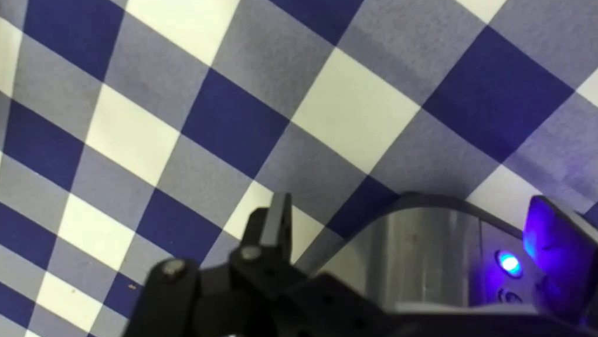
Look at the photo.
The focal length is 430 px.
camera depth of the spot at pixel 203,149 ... 0.23 m
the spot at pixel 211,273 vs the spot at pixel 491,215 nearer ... The spot at pixel 211,273
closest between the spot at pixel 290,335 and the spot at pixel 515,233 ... The spot at pixel 290,335
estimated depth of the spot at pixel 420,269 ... 0.16 m
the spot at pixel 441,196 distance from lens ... 0.20 m
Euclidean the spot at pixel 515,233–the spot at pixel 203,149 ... 0.16 m
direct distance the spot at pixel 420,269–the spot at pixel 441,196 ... 0.05 m
